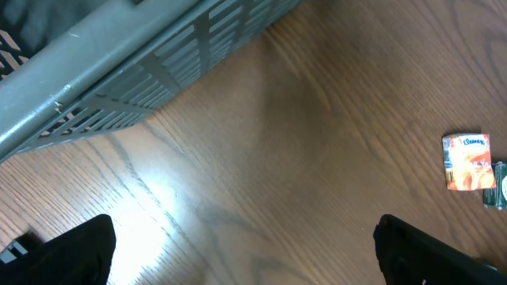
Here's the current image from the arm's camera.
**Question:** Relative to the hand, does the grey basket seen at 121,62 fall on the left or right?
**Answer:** Left.

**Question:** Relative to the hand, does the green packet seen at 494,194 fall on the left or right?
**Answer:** Right.

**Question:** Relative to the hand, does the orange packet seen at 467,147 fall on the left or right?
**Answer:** Right.

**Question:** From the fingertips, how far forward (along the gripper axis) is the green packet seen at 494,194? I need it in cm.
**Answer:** 22.7 cm.

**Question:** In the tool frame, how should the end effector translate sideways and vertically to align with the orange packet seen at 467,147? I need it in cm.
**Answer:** Right: 29.8 cm and down: 9.7 cm.

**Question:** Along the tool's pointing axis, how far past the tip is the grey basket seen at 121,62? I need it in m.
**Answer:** 0.056 m.

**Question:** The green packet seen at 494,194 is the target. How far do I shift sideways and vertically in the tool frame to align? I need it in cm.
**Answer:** Right: 34.8 cm and down: 16.3 cm.

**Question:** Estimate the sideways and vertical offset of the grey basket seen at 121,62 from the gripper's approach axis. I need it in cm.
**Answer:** Left: 5.6 cm and up: 4.8 cm.

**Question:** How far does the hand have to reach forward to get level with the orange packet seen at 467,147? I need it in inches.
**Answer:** 9.5 in.

